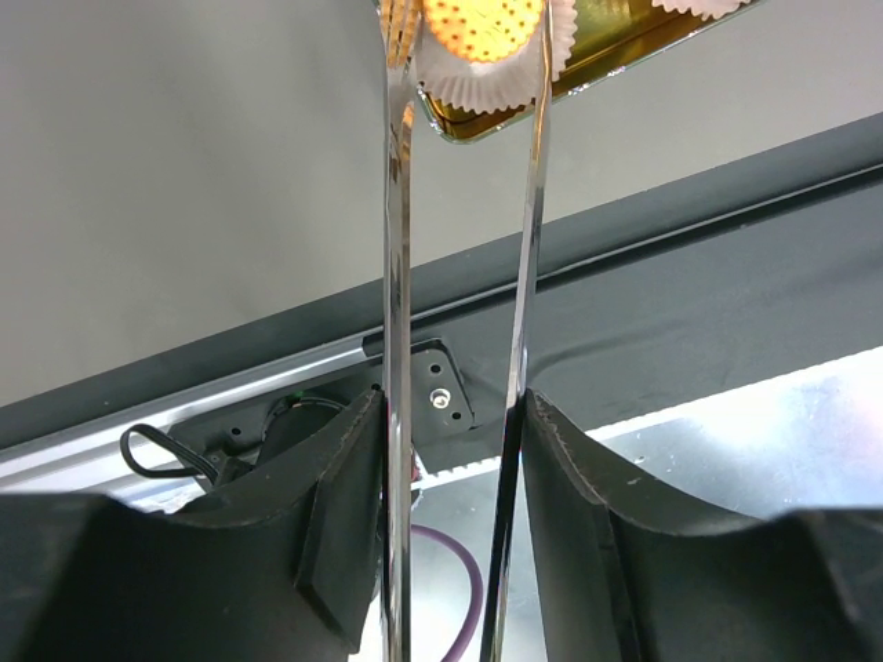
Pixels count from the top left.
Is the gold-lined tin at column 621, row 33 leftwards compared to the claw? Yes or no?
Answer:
No.
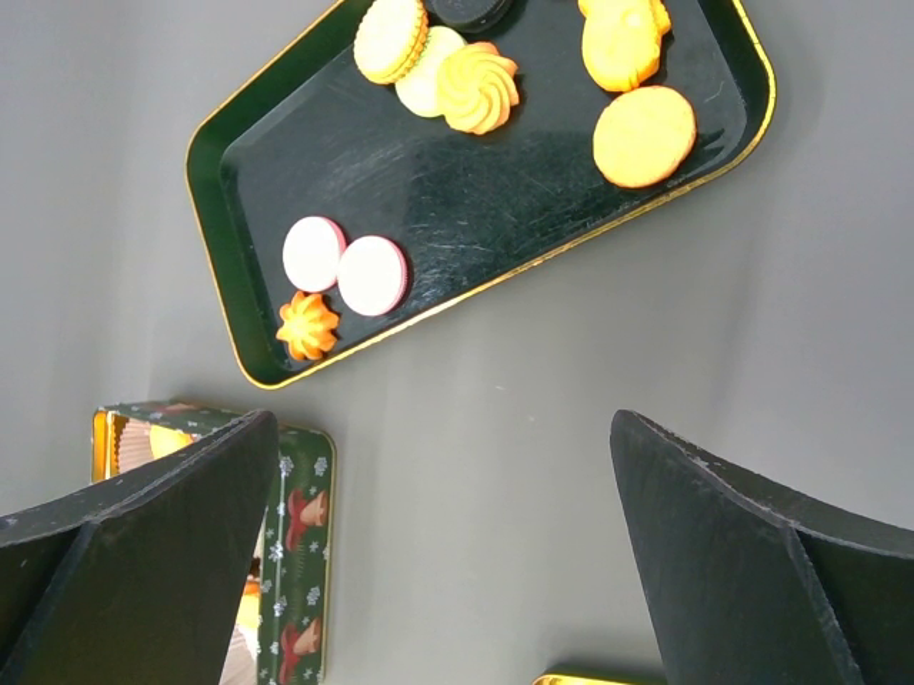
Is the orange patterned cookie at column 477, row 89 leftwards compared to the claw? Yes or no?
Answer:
No.
